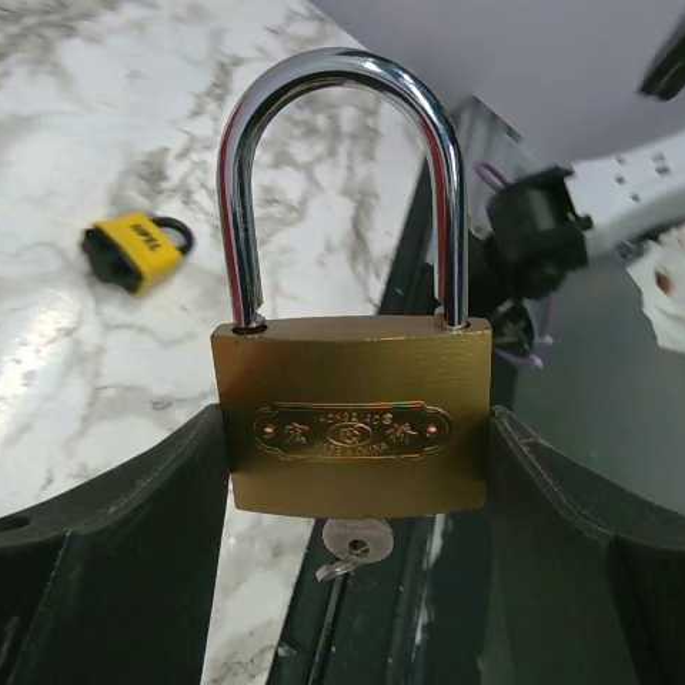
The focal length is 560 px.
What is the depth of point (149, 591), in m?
0.09
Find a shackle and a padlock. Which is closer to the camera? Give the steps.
Shackle: pixel (326, 67), depth ≈ 11.3 cm
Padlock: pixel (357, 414), depth ≈ 13.3 cm
Depths: 11.3 < 13.3
Closer: shackle
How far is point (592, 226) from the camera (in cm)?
41.9
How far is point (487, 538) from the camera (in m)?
0.45
